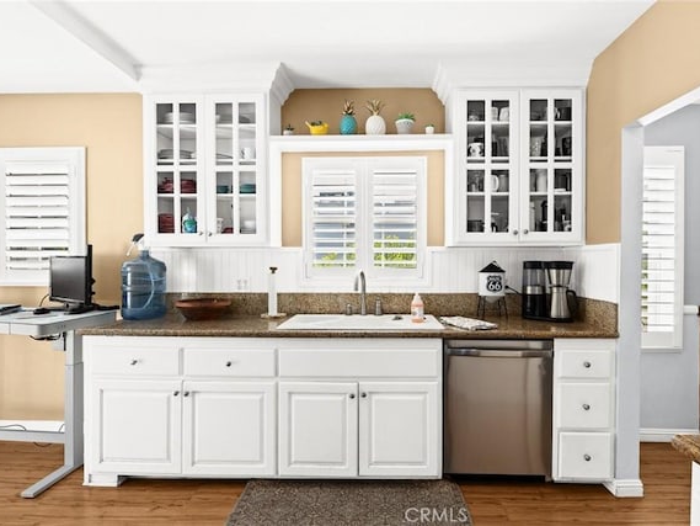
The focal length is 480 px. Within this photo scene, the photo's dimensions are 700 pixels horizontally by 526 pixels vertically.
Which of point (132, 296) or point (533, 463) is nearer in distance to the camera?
point (533, 463)

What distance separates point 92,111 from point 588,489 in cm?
405

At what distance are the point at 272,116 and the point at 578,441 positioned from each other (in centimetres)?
270

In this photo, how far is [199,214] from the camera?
311 cm

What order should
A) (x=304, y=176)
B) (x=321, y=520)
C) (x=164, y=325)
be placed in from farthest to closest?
(x=304, y=176) > (x=164, y=325) > (x=321, y=520)

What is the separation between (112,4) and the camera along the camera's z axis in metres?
2.35

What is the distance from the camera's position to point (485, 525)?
238 cm

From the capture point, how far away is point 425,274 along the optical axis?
3.35 metres

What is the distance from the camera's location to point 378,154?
11.0 feet

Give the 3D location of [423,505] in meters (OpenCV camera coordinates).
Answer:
(0.39, 1.28, 2.52)

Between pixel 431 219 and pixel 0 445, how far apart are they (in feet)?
11.2

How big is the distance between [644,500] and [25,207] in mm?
4407

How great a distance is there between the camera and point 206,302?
3140mm

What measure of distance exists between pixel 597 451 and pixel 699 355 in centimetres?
131

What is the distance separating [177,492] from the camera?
8.95 ft

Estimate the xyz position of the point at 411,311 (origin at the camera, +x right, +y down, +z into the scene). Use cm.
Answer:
(42, 33, 327)

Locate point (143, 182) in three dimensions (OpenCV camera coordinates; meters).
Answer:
(-1.45, -0.56, 3.39)

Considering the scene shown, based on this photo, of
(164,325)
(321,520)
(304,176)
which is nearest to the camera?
(321,520)

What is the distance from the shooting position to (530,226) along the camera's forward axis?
9.86 ft

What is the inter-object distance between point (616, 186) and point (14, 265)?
4037 mm

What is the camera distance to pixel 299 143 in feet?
10.3

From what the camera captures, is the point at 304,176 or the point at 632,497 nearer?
the point at 632,497
